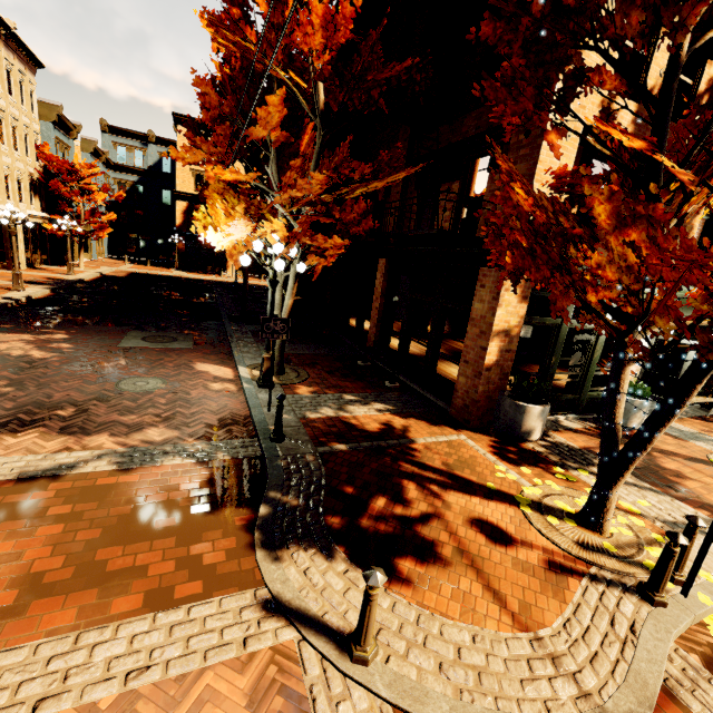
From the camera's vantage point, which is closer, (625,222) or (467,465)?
(625,222)

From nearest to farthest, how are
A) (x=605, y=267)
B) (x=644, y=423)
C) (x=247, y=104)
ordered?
(x=605, y=267)
(x=644, y=423)
(x=247, y=104)

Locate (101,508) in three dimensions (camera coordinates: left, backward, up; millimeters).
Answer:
(3183, -4457, -1901)

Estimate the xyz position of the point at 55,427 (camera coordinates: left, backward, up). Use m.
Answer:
(5.15, -6.10, -1.21)

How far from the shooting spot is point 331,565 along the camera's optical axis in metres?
4.05

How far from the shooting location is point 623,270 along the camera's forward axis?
4.11m

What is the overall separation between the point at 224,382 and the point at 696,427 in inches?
525

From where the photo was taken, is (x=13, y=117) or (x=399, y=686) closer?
(x=399, y=686)

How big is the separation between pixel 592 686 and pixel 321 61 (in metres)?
9.10

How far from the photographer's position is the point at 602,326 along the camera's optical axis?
16.1 feet

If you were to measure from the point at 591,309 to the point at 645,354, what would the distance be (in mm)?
855

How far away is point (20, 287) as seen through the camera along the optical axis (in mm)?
16078

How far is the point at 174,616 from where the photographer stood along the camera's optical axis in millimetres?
3303

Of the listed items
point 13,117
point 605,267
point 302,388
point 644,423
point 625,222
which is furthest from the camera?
point 13,117

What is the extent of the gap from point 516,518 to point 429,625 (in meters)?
2.32

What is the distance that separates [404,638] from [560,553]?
99.6 inches

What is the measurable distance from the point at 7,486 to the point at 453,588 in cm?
572

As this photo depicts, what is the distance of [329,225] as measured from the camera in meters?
17.9

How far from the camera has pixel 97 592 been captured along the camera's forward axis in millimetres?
3430

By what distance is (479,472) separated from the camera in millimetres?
6258

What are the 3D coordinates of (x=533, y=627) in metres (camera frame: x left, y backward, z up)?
(-1.82, -3.67, -2.79)

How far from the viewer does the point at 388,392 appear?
9570mm

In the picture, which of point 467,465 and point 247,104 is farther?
point 247,104
